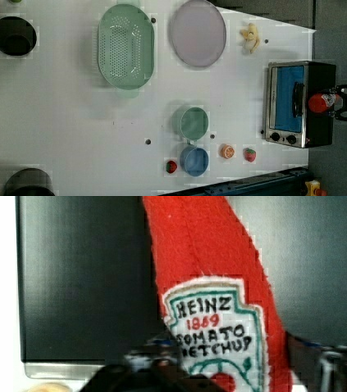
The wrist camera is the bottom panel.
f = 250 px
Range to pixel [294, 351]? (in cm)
Approximately 14.7 cm.

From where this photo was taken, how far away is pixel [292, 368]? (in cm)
Approximately 15.1 cm.

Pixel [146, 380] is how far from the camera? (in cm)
Approximately 10.4 cm.

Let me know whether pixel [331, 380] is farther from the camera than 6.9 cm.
Yes.

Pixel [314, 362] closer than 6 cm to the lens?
No.

